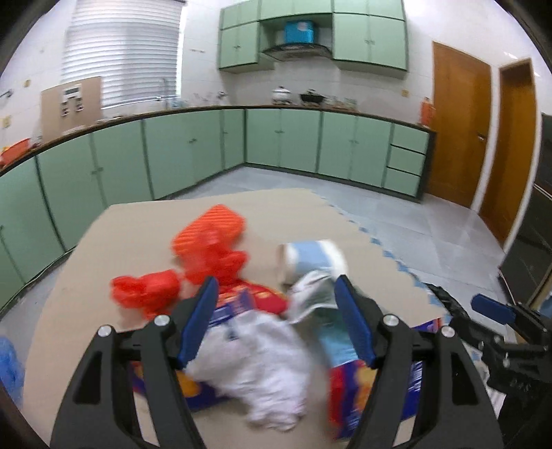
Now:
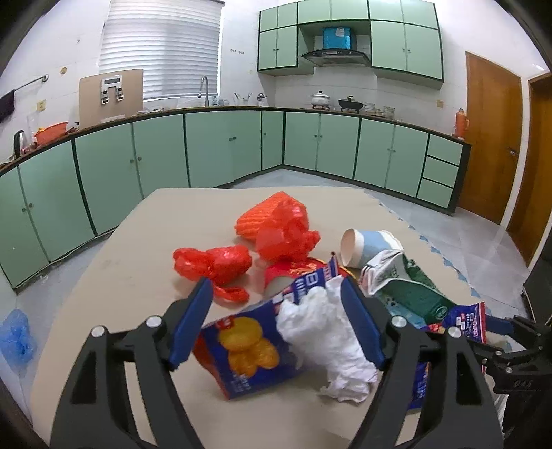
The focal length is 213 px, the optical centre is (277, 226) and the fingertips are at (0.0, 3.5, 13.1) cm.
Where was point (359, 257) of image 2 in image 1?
[293, 275]
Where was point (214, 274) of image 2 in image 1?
[147, 301]
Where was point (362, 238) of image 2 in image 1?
[297, 254]
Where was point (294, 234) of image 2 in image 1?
[212, 261]
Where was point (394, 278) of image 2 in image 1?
[321, 304]
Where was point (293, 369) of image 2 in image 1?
[215, 397]
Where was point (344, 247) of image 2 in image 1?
[281, 261]
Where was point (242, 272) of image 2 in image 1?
[173, 298]
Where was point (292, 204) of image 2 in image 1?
[211, 229]
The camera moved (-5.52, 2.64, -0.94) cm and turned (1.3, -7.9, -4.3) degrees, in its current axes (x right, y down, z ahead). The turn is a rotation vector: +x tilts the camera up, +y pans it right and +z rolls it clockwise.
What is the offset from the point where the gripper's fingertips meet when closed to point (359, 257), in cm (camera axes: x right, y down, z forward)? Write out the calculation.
In image 1: (293, 275)
Lens distortion: too large to triangulate
Depth ≈ 25.2 cm
Right of the camera ≈ 10.3 cm
Down from the camera ≈ 3.8 cm
From the fingertips = (right, down, depth) - fingertips = (10.3, 3.8, 25.2) - (0.0, 3.5, 13.1) = (10.3, 0.3, 12.1) cm
Between the fingers? no
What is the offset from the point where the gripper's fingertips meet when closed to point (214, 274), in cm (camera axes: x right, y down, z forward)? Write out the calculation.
In image 1: (147, 301)
Lens distortion: too large to triangulate
Depth ≈ 22.1 cm
Right of the camera ≈ -6.9 cm
Down from the camera ≈ 5.2 cm
From the fingertips = (right, down, depth) - fingertips = (-6.9, 5.2, 22.1) - (0.0, 3.5, 13.1) = (-6.9, 1.7, 9.0) cm
Between the fingers? no
